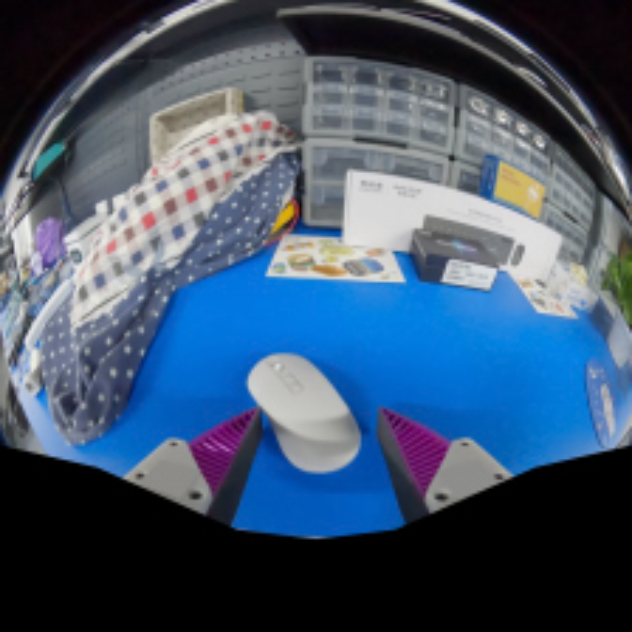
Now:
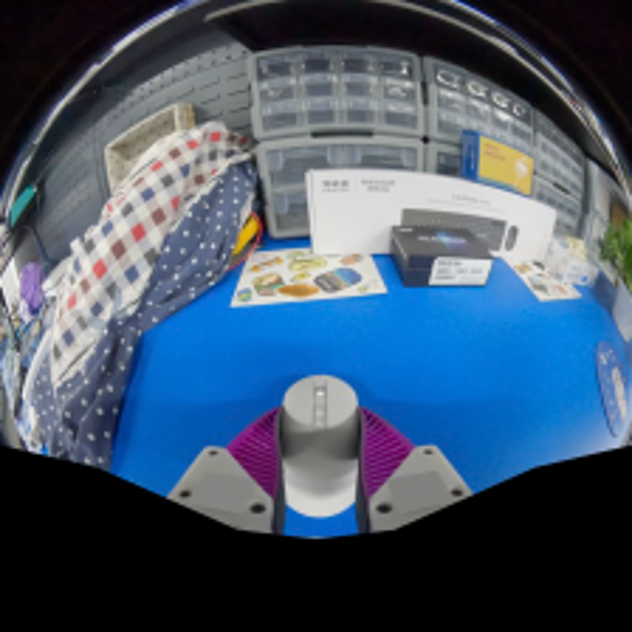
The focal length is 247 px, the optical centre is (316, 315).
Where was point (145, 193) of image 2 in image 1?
[201, 162]
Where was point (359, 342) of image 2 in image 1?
[379, 317]
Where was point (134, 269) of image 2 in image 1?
[181, 227]
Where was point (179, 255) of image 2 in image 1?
[224, 223]
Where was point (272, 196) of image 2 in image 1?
[311, 187]
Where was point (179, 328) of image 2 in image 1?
[214, 288]
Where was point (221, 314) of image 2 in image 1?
[255, 282]
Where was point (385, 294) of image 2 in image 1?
[403, 284]
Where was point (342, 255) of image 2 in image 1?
[368, 247]
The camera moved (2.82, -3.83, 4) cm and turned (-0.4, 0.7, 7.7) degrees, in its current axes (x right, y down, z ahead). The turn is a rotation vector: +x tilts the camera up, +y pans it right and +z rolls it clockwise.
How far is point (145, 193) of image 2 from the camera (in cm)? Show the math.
Match in image 1: (201, 162)
Lens distortion: too large to triangulate
Estimated depth: about 23.8 cm
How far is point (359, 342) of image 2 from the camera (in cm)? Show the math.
Match in image 1: (379, 317)
Lens distortion: small
Without the rotation = (379, 317) rotated by (0.4, -0.7, -7.7) degrees = (375, 307)
Disparity in y = 307 - 342 = -35 px
Pixels from centre = 307 - 315 = -8 px
Depth = (focal length * move down - pixels from centre * move ahead) / disparity = (247 * (-3.83) - (-8) * 4) / (-35) = (-946.01 - (-32)) / (-35) = -914.01 / (-35) = 26.1 cm
